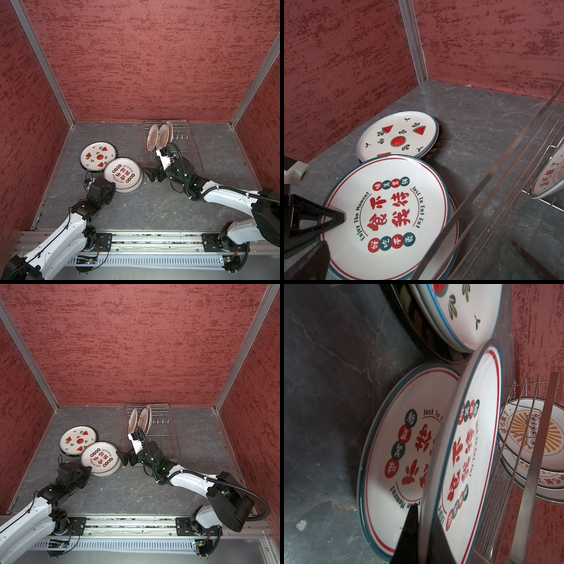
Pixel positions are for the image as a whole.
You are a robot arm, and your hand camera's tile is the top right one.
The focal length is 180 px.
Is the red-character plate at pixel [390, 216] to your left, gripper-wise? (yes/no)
Yes.
